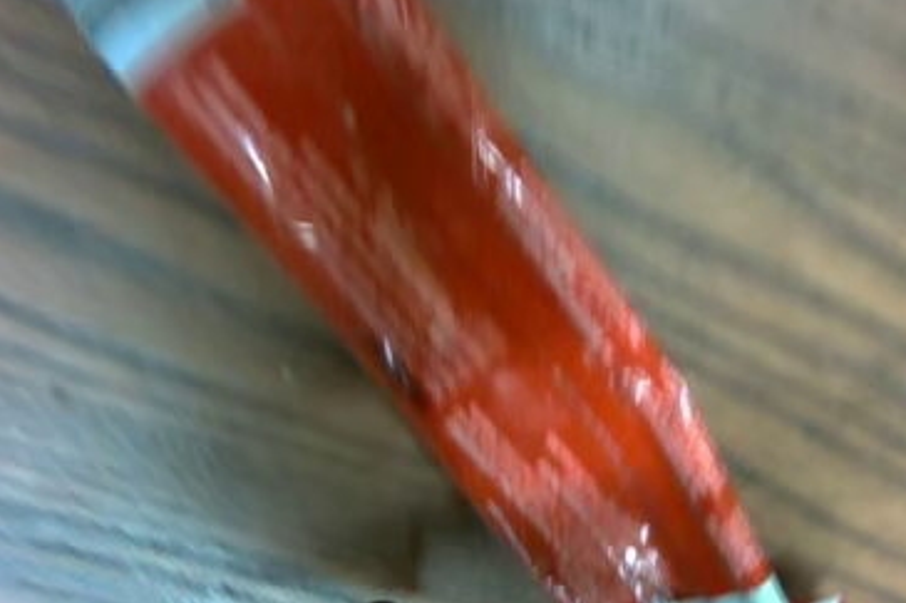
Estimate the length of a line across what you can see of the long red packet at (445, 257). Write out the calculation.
Physical span ≈ 2.9 cm
Edges: (345, 342), (541, 177)
Apparent span = √((541 - 345)² + (342 - 177)²) = 256 px
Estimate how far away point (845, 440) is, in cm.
11.3
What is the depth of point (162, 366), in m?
0.09
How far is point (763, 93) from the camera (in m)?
0.10
